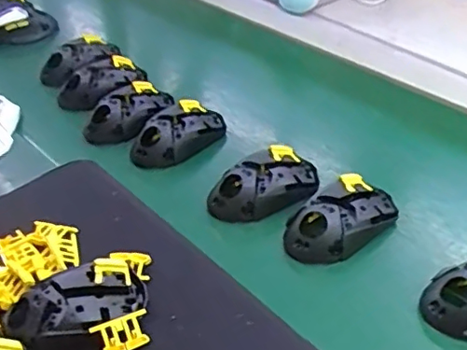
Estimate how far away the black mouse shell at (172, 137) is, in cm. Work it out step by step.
Opposite edges: (132, 163), (216, 111)
Actual span ≈ 11.1 cm
Span in pixels = √((216 - 132)² + (163 - 111)²) = 99 px
Focal length ≈ 590 px
Distance from the camera = focal length × actual span / span in pixels = 590 × 11.1 / 99 = 66.2 cm
